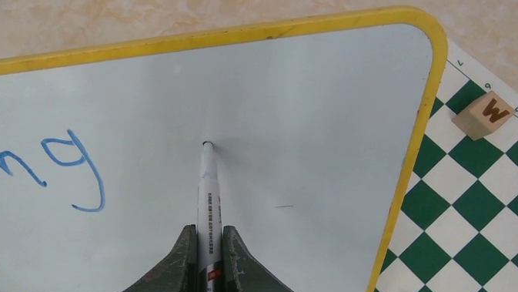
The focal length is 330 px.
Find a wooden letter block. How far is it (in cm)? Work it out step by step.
Location: (486, 113)
Edge pixels: (472, 102), (495, 130)
Size in pixels = sqrt((495 - 472)^2 + (130 - 102)^2) = 36 px
Real size: about 3.3 cm
Depth = focal length * real size / size in pixels = 330 * 3.3 / 36 = 30.2 cm
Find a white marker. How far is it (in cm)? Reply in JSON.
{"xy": [209, 223], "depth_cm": 12.6}
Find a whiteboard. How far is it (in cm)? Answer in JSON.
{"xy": [55, 211], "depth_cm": 21.4}
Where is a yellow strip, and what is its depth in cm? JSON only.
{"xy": [125, 49], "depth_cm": 14.4}
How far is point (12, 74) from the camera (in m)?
0.153
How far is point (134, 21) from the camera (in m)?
0.398
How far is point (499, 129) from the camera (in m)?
0.332
